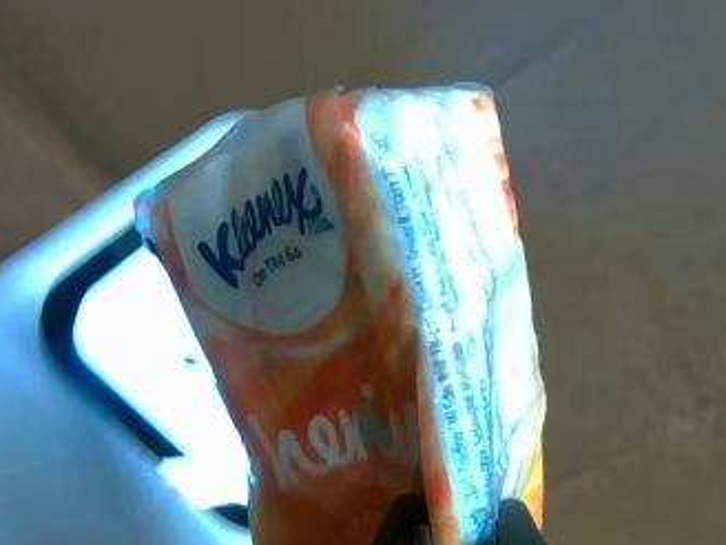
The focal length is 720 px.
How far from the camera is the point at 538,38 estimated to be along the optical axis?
8.37 inches

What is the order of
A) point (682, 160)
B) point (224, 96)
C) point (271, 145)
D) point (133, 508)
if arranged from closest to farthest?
point (271, 145), point (133, 508), point (682, 160), point (224, 96)

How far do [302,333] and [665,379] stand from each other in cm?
20.5

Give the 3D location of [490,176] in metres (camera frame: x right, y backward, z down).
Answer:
(0.016, -0.089, -0.012)

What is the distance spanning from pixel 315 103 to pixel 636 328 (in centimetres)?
20.0

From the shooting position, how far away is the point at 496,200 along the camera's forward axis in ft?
0.29

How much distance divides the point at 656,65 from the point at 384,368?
0.16 meters

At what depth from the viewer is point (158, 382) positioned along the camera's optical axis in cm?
15.4

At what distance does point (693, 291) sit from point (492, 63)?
0.339 feet

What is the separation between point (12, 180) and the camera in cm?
24.1

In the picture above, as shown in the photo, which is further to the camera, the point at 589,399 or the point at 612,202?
the point at 589,399

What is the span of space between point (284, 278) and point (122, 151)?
20.8 centimetres

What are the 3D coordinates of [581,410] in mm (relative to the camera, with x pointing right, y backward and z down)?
(85, -272, 54)

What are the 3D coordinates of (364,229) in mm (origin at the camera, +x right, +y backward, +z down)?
(0, -79, -5)

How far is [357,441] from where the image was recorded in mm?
91

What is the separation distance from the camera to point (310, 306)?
0.09 meters

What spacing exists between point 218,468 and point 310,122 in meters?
0.10

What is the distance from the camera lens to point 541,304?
255 mm

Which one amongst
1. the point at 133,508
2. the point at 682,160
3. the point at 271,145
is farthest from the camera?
the point at 682,160

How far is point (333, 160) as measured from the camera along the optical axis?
0.262ft

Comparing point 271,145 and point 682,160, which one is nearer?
point 271,145

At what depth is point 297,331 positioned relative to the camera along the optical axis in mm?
91

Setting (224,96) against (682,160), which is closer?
(682,160)
